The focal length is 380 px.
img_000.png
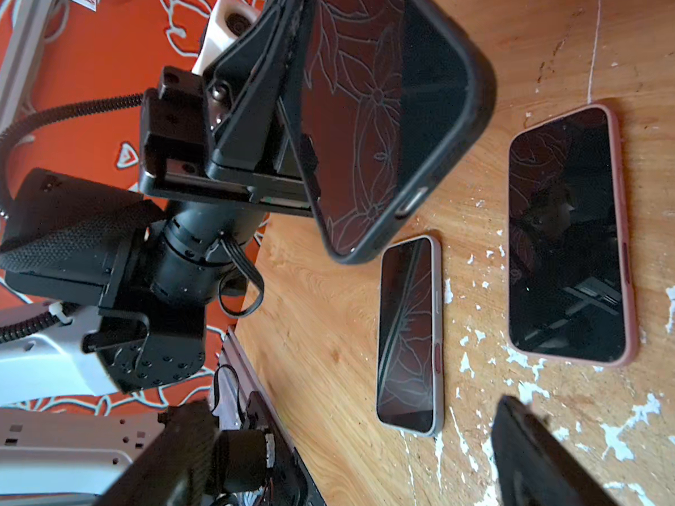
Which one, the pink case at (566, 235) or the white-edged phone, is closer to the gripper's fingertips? pink case
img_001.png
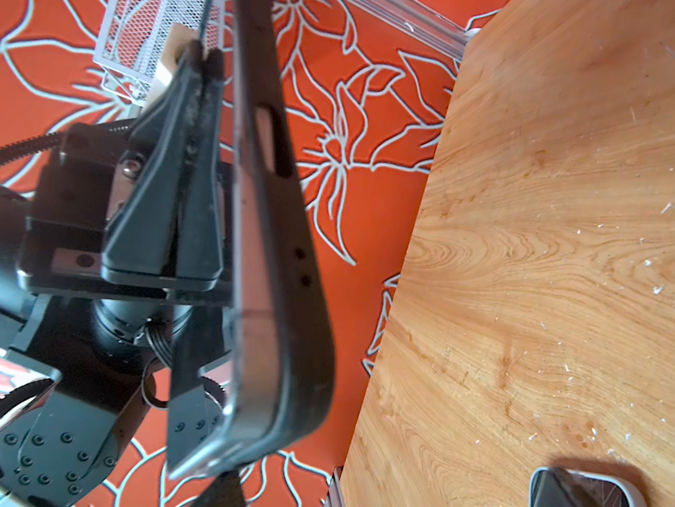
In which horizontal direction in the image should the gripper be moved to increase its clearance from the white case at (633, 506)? left
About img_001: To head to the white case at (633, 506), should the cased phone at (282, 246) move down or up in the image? down
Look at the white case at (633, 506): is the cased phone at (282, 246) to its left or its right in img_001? left
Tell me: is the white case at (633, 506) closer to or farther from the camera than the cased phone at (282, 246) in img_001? farther
